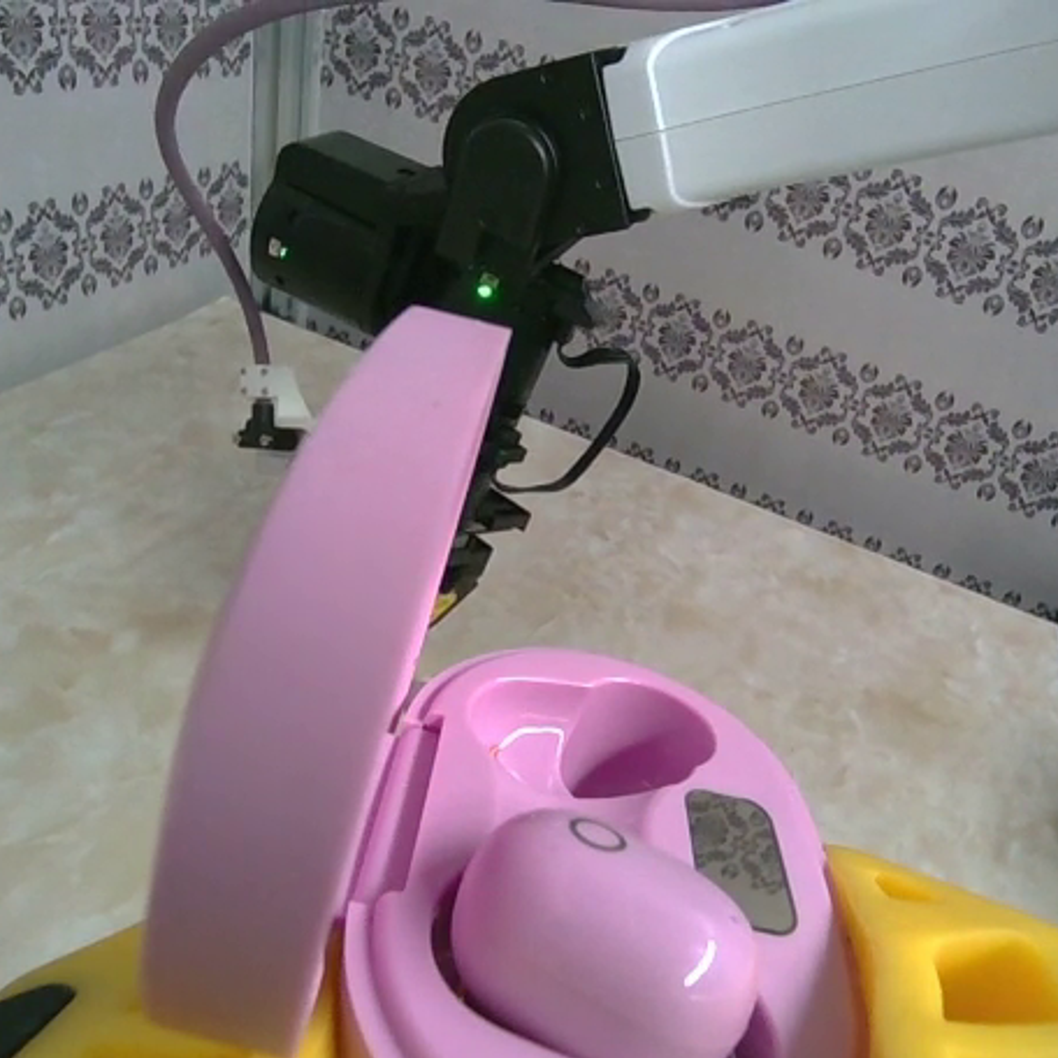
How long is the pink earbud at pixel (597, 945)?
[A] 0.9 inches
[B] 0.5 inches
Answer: [A]
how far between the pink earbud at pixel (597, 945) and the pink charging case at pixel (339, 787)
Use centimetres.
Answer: 2.0 centimetres.
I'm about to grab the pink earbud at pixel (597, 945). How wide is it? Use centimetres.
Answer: 1.5 centimetres.
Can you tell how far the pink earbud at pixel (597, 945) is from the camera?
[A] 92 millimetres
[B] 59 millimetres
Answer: [B]
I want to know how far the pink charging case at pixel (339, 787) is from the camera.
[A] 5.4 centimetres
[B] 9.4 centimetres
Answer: [A]
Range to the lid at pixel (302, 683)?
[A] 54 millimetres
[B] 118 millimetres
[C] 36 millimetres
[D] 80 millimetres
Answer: [A]
